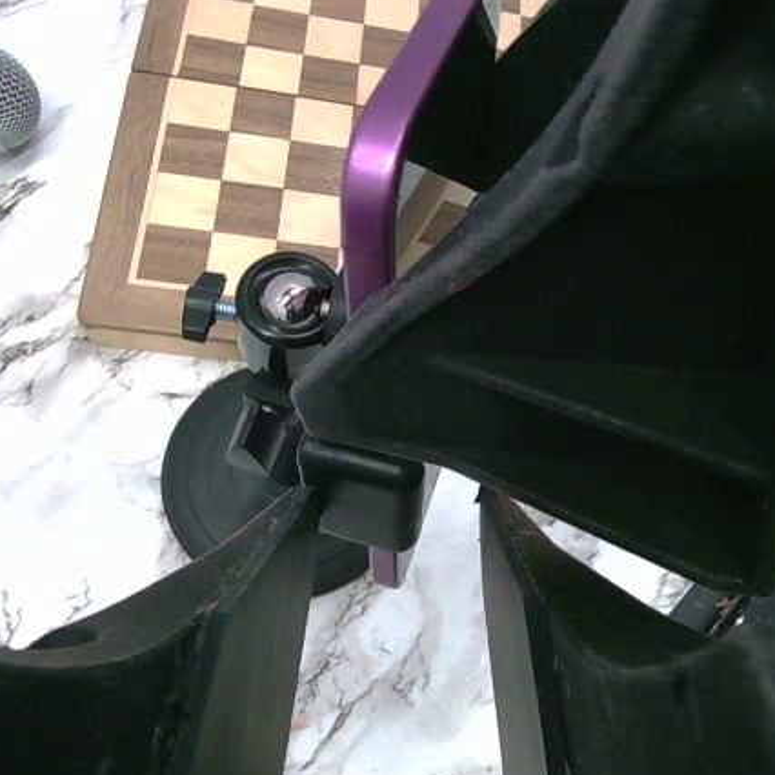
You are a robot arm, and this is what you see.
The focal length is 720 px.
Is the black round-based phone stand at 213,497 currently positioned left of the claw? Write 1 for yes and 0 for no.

1

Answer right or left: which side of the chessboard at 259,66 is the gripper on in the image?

right

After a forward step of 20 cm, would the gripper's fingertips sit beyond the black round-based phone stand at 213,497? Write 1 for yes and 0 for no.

1

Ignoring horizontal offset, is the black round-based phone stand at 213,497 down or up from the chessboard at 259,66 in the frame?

down

